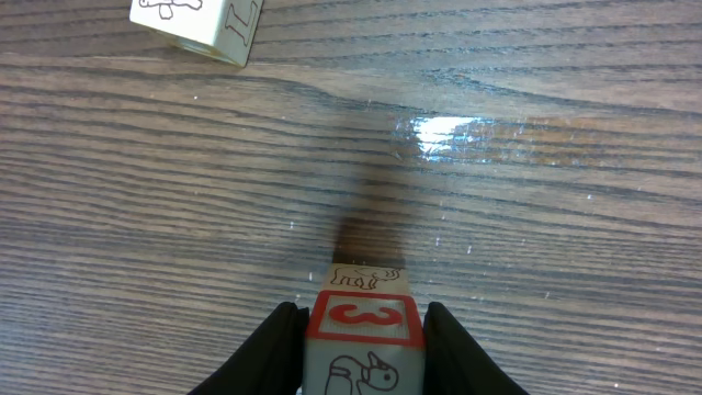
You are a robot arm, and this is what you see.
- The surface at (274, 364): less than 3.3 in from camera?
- Yes
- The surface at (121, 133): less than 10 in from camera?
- Yes
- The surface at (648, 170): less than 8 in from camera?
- Yes
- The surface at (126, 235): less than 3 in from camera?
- No
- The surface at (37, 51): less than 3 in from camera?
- No
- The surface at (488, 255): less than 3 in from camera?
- No
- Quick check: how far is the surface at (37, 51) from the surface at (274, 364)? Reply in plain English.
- The surface at (37, 51) and the surface at (274, 364) are 6.8 in apart.
